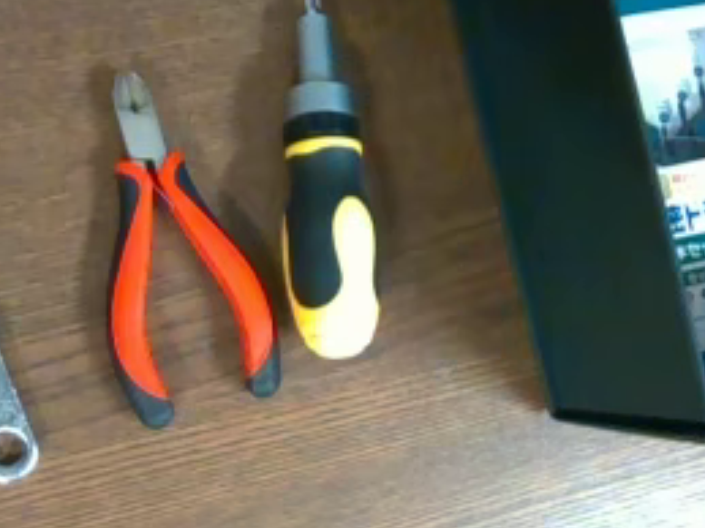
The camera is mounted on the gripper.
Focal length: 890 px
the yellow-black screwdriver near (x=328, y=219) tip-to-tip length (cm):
11.8
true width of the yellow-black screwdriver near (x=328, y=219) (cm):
2.3
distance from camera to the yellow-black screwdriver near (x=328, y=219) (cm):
26.8
